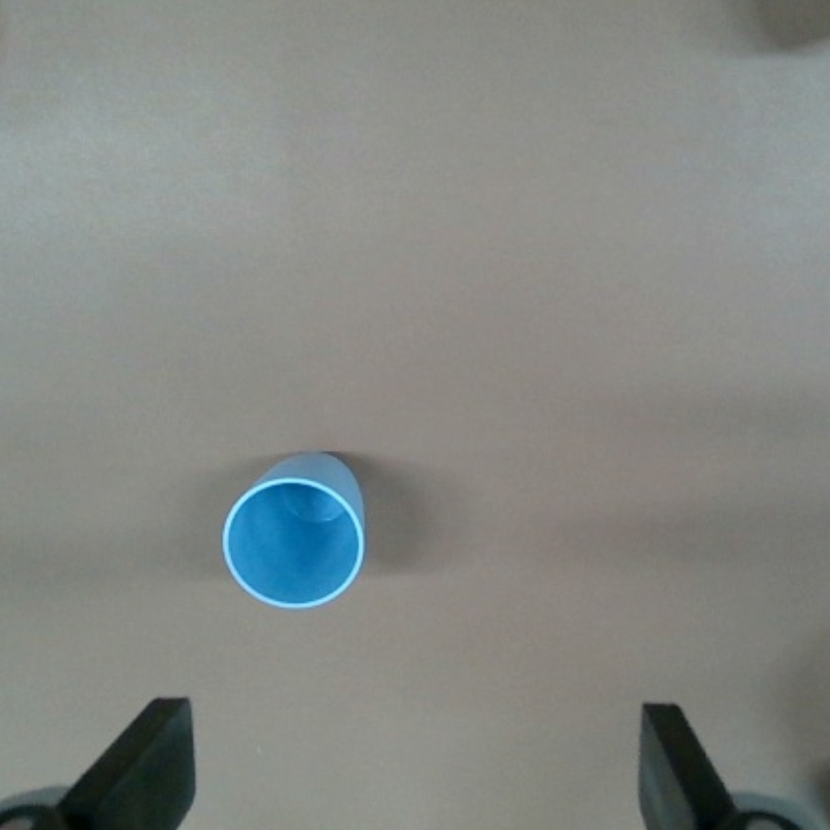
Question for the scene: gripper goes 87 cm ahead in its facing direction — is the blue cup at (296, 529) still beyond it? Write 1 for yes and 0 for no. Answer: 0
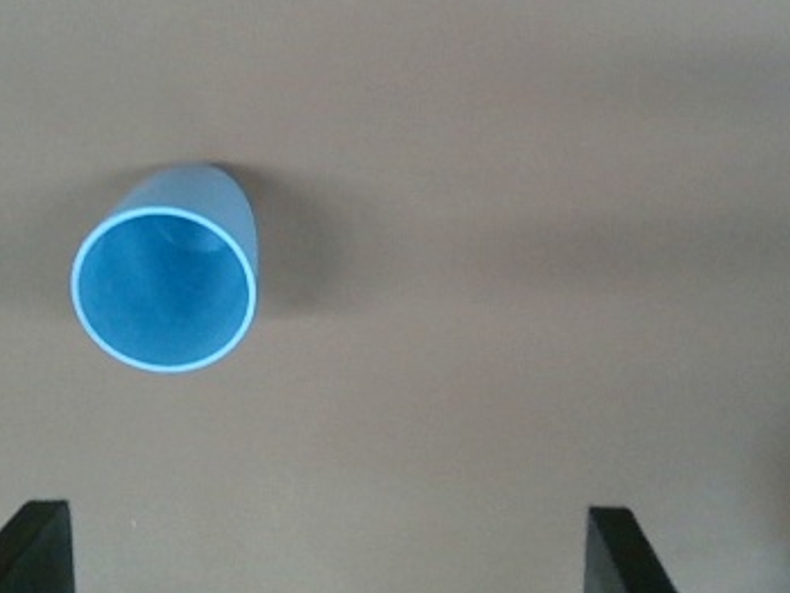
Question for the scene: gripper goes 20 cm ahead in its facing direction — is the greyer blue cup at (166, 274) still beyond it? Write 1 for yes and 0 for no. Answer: 1
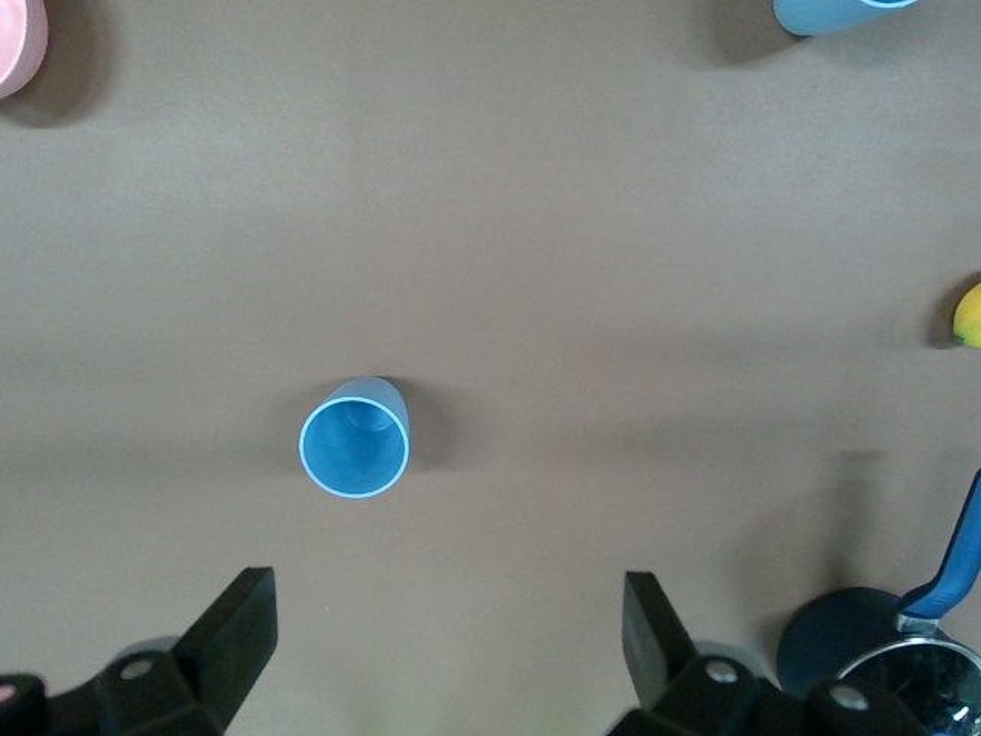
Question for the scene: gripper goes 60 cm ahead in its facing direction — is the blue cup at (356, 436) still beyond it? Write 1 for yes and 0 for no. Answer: 0
